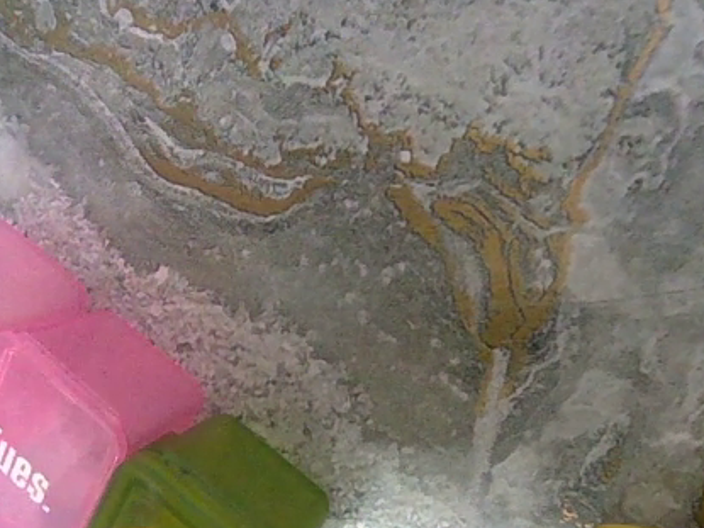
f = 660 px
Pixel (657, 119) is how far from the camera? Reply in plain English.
Around 0.080 m.
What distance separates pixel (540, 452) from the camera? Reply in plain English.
Estimated at 0.092 m.
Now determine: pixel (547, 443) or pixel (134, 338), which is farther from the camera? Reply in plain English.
That's pixel (134, 338).
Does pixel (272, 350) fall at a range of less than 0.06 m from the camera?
No
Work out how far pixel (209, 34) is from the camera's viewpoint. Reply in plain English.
Its depth is about 0.104 m.
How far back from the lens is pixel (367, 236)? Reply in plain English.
Looks like 0.098 m.
